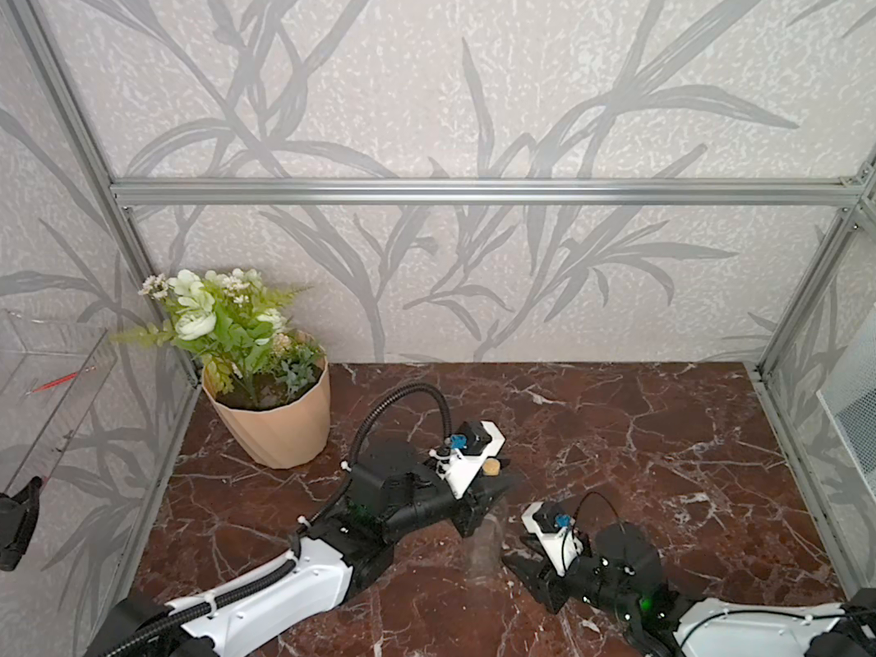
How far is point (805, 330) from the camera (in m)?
1.156
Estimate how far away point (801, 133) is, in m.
0.915
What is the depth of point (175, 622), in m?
0.454
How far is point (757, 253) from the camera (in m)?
1.078
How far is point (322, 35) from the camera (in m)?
0.815
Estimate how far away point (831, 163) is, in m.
0.947
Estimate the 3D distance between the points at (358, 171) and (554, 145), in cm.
30.9
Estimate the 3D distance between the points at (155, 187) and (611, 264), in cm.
77.4
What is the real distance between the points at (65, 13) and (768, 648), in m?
1.101
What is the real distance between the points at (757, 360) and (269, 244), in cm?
99.4
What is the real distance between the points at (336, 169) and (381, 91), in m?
0.142
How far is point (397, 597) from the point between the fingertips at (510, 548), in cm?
19.9
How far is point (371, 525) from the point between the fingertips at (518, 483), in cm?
21.5
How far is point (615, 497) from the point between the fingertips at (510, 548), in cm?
27.0
